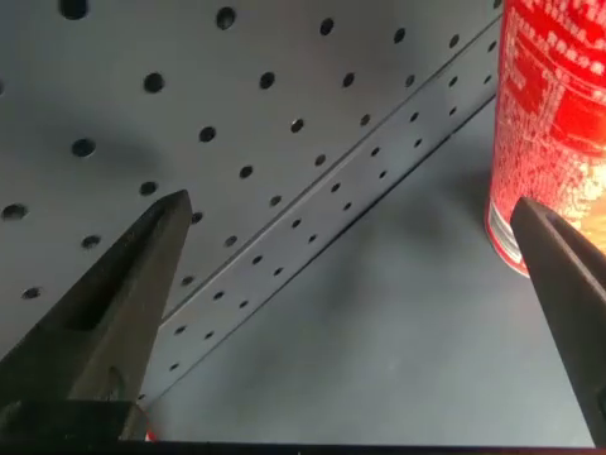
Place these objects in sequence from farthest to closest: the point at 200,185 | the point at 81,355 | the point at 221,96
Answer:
the point at 200,185 → the point at 221,96 → the point at 81,355

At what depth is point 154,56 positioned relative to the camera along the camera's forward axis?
0.341 feet

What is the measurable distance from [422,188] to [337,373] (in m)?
0.107

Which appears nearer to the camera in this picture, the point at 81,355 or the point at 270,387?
the point at 81,355

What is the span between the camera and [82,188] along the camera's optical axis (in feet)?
0.386

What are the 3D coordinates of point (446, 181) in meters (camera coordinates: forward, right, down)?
(0.221, 0.077, -0.025)

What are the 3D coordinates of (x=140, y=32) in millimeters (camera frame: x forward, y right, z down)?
(98, -38, -46)

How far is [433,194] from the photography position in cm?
22.0

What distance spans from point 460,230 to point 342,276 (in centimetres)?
6.5

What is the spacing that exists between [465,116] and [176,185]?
0.163 meters

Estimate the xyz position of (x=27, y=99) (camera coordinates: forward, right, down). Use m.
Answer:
(0.094, -0.061, -0.028)

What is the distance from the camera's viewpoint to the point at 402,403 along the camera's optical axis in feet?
0.627

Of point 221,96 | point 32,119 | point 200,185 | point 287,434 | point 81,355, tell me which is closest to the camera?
point 81,355

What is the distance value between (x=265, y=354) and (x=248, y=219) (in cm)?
8.6

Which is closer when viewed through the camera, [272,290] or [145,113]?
[145,113]

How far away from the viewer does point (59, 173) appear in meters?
0.111

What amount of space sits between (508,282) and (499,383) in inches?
1.83

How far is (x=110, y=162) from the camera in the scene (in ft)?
0.384

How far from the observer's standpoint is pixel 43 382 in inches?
2.71

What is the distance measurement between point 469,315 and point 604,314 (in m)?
0.116

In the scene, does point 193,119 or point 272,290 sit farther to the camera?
point 272,290

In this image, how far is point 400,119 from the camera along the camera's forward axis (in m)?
0.188

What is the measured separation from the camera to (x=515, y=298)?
190 mm
